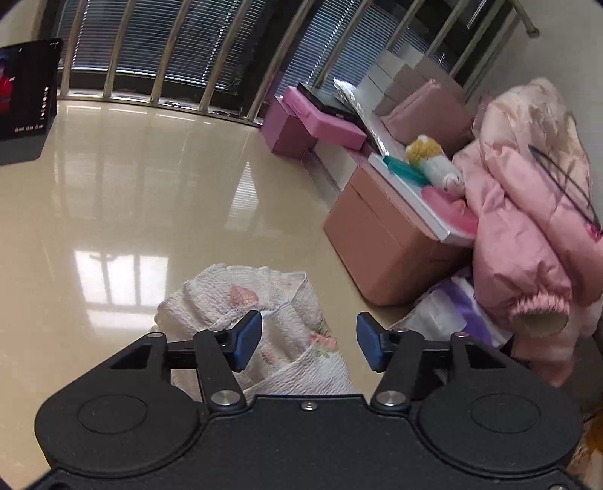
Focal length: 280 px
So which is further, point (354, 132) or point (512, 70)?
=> Point (512, 70).
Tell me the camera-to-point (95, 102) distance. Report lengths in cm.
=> Approximately 43.5 cm.
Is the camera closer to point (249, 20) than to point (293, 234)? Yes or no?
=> No.
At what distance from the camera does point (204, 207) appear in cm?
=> Approximately 36.7 cm.
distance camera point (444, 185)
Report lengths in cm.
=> Approximately 37.9 cm.
